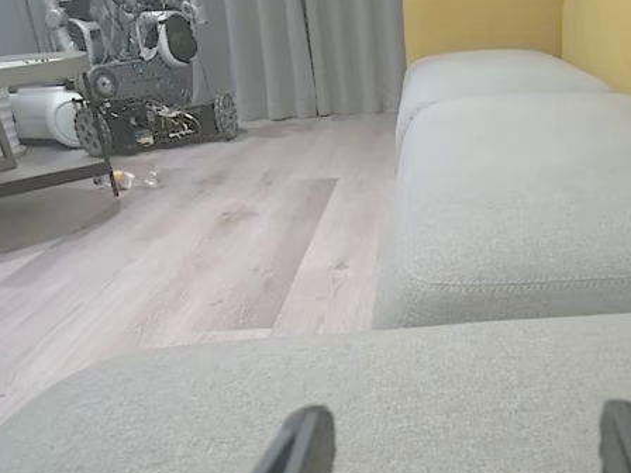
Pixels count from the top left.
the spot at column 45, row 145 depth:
357.3 cm
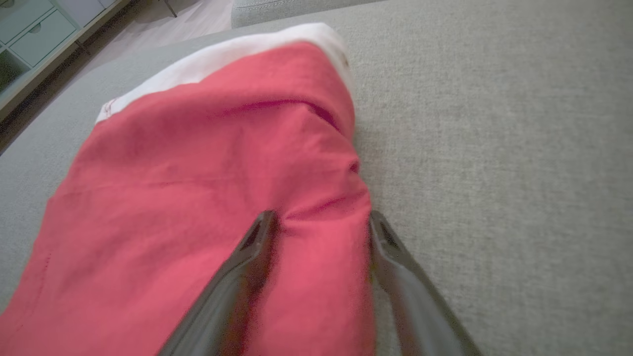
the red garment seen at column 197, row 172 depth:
12.8 cm
